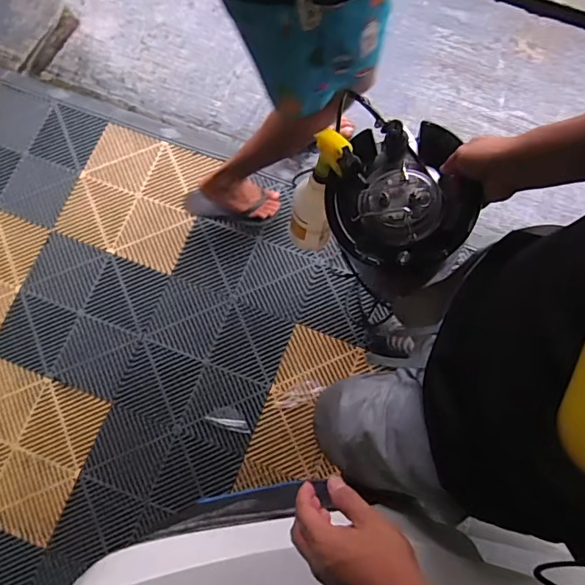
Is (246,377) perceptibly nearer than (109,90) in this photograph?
Yes

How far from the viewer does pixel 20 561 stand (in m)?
1.180

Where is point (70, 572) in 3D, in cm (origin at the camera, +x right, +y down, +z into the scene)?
(-53.9, 68.1, 115.9)

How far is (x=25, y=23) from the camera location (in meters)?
1.585

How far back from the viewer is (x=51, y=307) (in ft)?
4.368

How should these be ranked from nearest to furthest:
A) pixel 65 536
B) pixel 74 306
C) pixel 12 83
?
1. pixel 65 536
2. pixel 74 306
3. pixel 12 83

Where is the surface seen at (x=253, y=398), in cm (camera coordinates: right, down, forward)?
(-10.6, 28.6, 128.1)

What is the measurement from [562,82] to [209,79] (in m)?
1.148

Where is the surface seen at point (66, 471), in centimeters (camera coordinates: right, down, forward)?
(-58.4, 46.3, 123.1)

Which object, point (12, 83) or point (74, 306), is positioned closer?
point (74, 306)

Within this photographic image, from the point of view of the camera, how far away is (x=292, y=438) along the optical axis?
1255 mm

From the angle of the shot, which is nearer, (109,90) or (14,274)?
(14,274)

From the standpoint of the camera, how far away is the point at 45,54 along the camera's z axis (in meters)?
1.585

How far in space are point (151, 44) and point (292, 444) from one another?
1.355 meters

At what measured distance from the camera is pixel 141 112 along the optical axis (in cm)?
150.0

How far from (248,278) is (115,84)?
0.787 metres

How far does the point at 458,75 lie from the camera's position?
157.6cm

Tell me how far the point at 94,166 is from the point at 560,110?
1.470 m

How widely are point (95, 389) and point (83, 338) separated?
0.479 feet

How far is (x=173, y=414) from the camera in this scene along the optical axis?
1268 mm

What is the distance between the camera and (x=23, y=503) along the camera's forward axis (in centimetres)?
120.5

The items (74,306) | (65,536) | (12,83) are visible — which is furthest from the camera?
(12,83)

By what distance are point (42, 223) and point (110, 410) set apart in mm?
583
